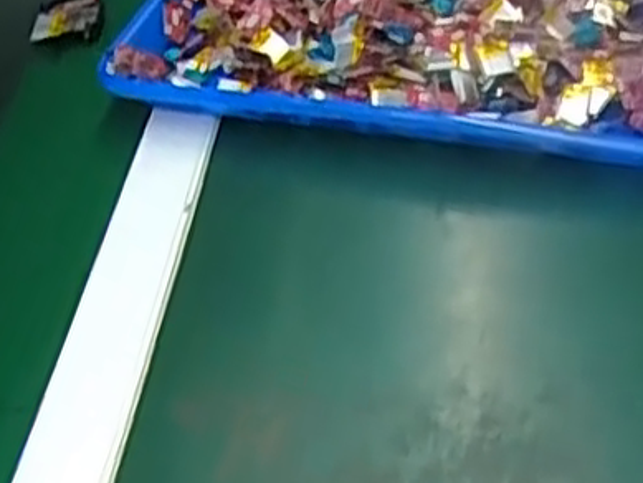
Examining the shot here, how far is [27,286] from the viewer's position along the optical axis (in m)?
0.501

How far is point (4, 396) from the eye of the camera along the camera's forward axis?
467 millimetres

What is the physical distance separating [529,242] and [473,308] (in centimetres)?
5.6

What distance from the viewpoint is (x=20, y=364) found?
47.5 cm

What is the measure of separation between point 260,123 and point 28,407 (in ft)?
0.656

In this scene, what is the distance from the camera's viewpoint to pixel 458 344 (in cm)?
45.1

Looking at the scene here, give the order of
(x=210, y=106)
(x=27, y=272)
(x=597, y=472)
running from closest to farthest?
(x=597, y=472), (x=27, y=272), (x=210, y=106)

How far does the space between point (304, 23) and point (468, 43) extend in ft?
0.348

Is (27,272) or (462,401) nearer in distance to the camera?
(462,401)

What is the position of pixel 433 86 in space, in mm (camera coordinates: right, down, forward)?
(59, -81, 542)

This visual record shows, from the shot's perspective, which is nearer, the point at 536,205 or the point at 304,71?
the point at 536,205

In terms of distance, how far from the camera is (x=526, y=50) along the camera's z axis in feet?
1.850

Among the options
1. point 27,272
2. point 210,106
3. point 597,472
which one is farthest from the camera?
point 210,106

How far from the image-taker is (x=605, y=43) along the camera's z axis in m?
0.564

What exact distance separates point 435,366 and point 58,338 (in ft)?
0.559

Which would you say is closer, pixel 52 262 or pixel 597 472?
pixel 597 472

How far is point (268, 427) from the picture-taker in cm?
43.4

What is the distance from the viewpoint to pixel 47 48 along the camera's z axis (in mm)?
669

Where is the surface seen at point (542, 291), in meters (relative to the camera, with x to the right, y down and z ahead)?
(0.101, 0.023, 0.472)

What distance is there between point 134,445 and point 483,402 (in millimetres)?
142

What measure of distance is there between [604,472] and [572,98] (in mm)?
211

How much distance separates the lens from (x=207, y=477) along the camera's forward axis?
41.7 cm

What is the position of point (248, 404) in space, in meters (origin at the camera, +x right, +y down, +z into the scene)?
(-0.030, 0.068, 0.449)
